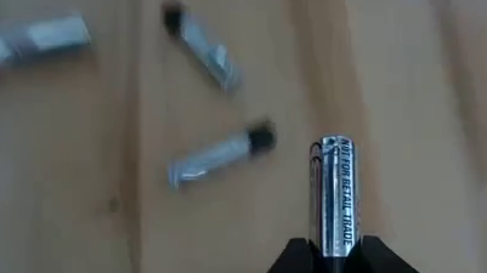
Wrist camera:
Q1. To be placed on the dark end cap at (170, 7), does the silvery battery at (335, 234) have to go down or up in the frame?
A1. up

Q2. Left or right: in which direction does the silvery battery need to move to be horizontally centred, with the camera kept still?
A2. left

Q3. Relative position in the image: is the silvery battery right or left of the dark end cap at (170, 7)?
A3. right

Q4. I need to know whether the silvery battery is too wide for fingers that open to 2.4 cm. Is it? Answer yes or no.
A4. no

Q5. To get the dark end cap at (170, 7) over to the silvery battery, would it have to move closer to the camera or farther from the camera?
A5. closer

